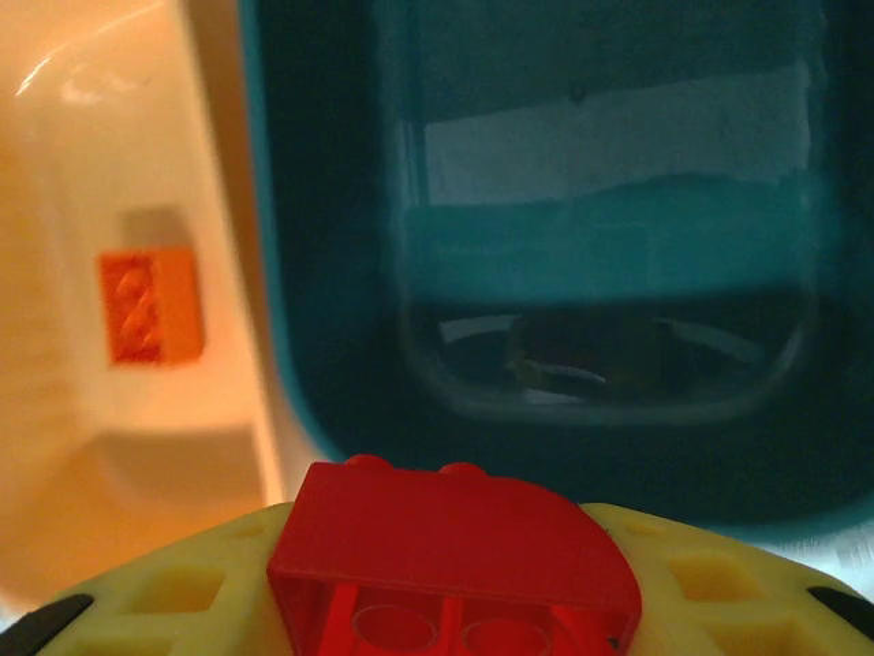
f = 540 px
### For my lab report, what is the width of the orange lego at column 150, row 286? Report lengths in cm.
3.6

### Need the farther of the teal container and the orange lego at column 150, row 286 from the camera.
orange lego

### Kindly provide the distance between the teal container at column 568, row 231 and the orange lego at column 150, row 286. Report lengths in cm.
16.2

